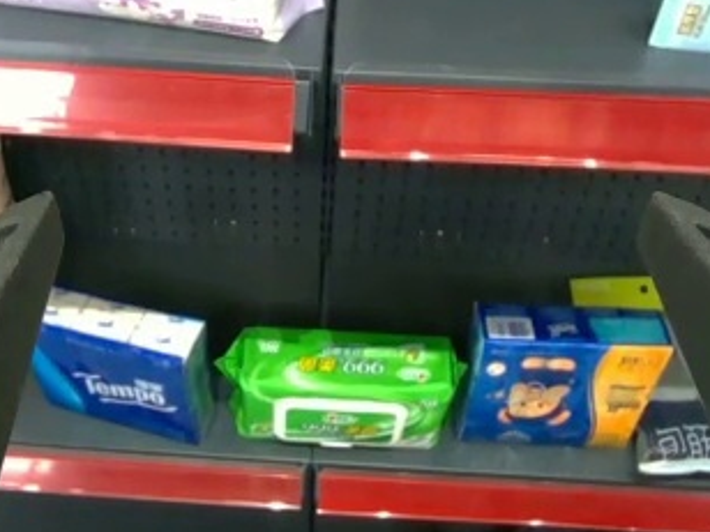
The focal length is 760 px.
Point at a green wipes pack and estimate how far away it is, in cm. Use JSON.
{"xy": [337, 388], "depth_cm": 62.4}
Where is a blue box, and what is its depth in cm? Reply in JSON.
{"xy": [123, 371], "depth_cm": 60.8}
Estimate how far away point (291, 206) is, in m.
0.782
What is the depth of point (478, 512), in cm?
67.7
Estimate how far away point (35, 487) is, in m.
0.660
